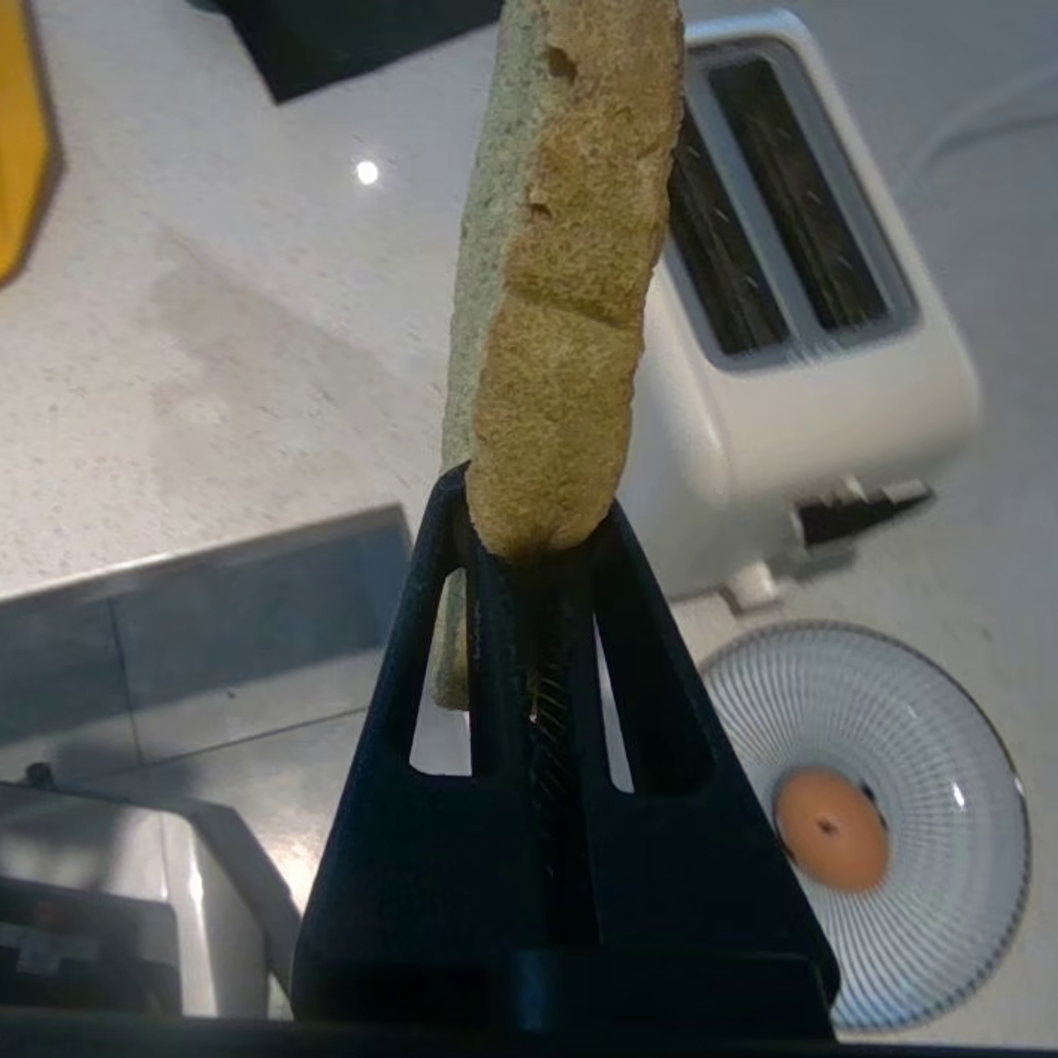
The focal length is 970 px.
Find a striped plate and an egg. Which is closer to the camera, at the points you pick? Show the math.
Striped plate: at (946, 718), depth ≈ 47.2 cm
Egg: at (830, 830), depth ≈ 42.7 cm
Compare the depths: 42.7 < 47.2
Closer to the camera: egg
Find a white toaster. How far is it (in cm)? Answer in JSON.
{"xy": [797, 342], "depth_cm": 36.6}
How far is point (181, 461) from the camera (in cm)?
50.7
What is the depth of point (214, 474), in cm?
50.6
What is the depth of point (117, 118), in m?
0.567
